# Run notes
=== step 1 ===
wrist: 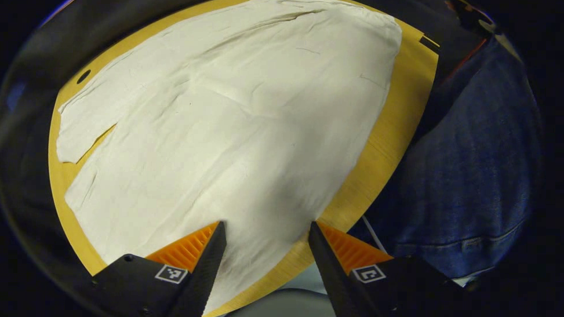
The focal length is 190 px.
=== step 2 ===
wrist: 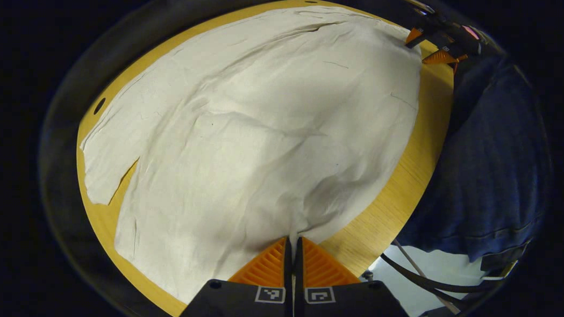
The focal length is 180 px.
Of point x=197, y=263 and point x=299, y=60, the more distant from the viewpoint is point x=299, y=60.
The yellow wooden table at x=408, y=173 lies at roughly 5.7 inches from the camera.
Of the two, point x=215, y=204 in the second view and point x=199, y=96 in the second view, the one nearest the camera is point x=215, y=204 in the second view.
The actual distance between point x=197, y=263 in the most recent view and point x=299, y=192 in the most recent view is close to 5.2 inches.
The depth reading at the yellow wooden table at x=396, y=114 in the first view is 7.4 inches.
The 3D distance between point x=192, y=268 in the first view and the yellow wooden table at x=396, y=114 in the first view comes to 9.9 inches.
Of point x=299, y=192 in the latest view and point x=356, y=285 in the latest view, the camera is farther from point x=299, y=192 in the latest view.
